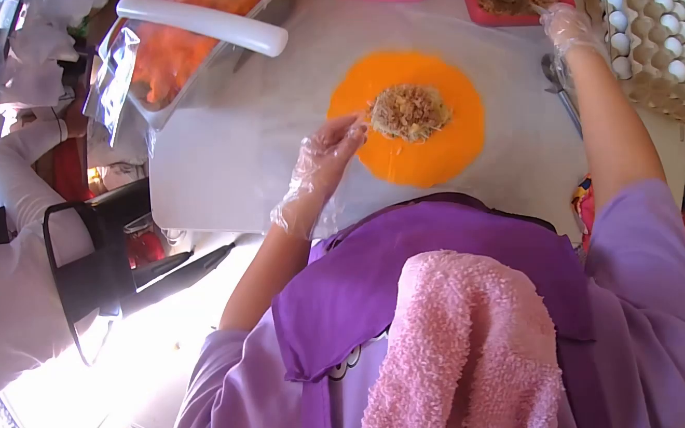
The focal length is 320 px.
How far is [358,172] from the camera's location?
1.716 feet

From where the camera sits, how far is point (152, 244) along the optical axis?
1.34 meters

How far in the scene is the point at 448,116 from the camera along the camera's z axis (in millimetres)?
478

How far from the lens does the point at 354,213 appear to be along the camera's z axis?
21.06 inches

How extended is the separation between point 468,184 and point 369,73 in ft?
0.83

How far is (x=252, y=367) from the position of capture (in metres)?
0.20

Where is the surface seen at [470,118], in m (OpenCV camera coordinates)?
(0.207, -0.164, 0.484)

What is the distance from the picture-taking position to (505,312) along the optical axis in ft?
0.34

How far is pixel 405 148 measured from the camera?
20.00 inches

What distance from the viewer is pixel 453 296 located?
4.38 inches

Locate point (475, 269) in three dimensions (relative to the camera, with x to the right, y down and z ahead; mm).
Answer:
(50, 21, 113)

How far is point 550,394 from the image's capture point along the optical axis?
0.298ft

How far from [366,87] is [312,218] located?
10.05 inches

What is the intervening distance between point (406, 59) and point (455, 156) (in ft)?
0.61

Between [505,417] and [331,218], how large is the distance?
36.0 cm

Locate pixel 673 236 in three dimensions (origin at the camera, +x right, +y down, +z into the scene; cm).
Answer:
(27.4, 1.3, 15.6)

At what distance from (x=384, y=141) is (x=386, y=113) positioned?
5.1 cm
